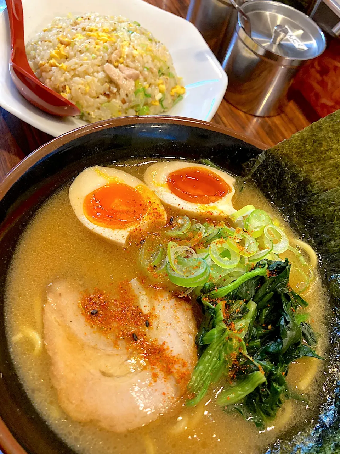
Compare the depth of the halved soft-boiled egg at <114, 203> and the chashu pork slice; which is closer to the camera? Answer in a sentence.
In the depth comparison of the halved soft-boiled egg at <114, 203> and the chashu pork slice, the closer one is the chashu pork slice.
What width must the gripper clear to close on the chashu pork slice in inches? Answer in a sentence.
The span of the chashu pork slice from edge to edge is 2.8 inches.
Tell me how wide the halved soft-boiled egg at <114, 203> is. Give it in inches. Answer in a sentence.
The real width of the halved soft-boiled egg at <114, 203> is roughly 1.4 inches.
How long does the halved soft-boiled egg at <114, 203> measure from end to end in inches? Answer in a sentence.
At full length, the halved soft-boiled egg at <114, 203> measures close to 2.2 inches.
